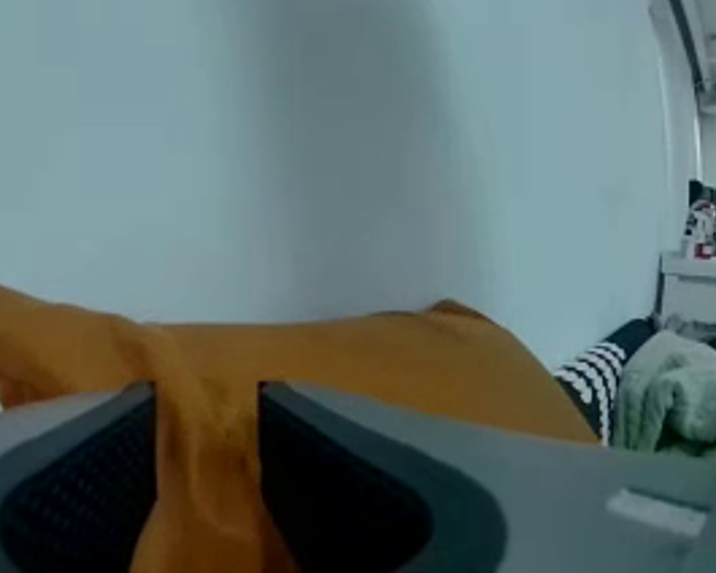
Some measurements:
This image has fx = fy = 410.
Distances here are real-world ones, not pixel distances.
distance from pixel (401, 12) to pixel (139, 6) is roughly 24 cm
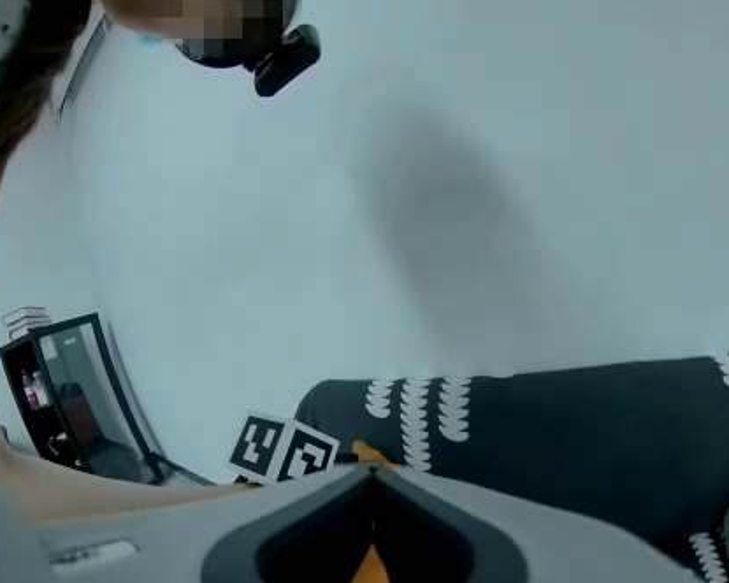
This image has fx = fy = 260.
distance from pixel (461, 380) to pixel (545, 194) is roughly 31 cm
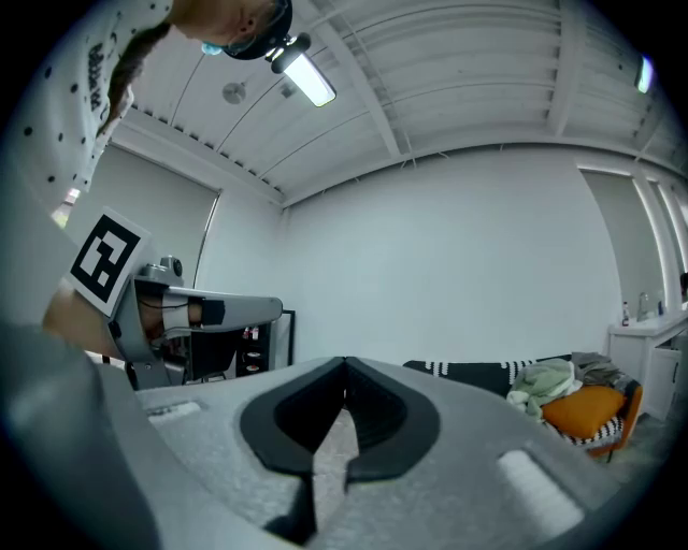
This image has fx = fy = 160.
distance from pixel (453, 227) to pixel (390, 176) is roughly 91 cm
